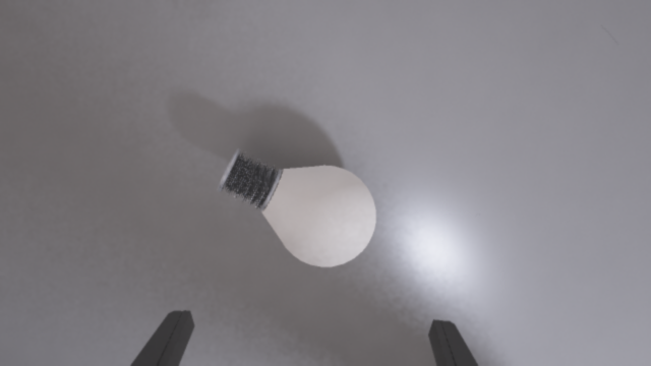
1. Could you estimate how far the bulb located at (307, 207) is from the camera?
6.0 inches.
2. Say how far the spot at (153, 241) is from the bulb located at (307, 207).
4.7 inches.
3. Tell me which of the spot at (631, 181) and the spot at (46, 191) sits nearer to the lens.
The spot at (46, 191).
